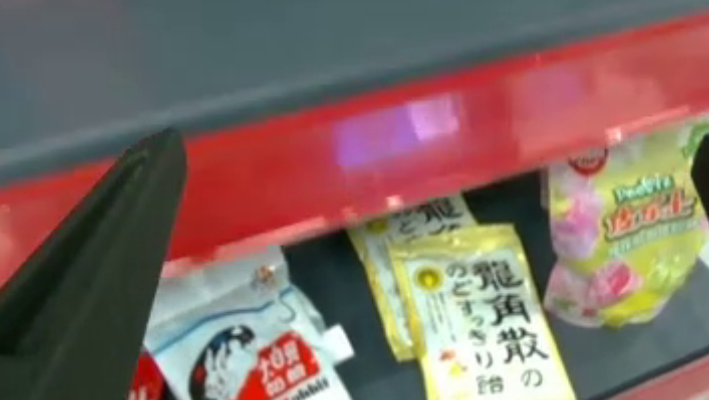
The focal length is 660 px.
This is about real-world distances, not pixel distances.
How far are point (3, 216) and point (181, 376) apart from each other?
389 millimetres

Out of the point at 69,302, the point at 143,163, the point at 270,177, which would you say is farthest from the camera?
the point at 270,177

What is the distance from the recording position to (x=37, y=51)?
236 millimetres

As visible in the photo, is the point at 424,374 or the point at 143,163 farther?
the point at 424,374

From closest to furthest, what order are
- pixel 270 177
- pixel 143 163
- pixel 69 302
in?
pixel 69 302
pixel 143 163
pixel 270 177

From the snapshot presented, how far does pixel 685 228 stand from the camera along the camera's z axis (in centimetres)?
55.9

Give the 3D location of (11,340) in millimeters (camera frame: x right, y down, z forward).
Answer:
(-42, 17, 83)

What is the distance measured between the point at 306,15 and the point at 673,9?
0.136m

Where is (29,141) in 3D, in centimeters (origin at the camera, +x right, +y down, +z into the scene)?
(-9.6, -1.7, 20.1)

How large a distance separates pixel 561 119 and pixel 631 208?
13.50 inches

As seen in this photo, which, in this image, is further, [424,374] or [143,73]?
[424,374]

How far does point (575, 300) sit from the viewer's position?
604mm

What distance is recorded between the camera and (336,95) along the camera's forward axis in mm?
213

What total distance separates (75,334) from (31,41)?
0.627 ft

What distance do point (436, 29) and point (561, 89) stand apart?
0.161ft

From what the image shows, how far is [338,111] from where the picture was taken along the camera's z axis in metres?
0.210

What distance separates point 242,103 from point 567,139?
0.383 feet

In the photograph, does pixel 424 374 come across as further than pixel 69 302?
Yes

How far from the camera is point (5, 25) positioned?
0.819 feet

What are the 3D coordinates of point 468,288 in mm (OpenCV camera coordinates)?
(109, 84, 623)

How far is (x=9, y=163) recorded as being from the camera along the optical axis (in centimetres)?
19.6

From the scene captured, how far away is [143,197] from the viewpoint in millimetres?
107

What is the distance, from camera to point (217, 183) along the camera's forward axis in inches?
8.07
